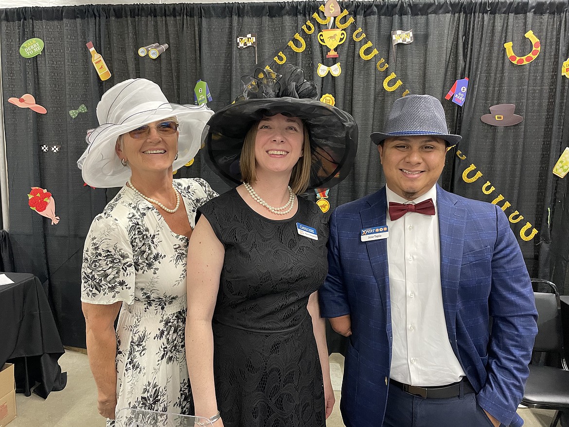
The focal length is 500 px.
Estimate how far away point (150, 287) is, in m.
1.474
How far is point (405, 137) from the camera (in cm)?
147.8
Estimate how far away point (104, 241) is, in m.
1.411
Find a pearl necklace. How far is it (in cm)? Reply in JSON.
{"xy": [267, 205], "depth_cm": 148.5}
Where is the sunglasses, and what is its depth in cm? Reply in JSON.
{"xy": [159, 128], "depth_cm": 155.6}
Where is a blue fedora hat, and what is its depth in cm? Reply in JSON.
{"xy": [417, 120], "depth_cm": 145.1}
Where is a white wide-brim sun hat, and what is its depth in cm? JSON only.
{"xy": [131, 117], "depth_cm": 151.8}
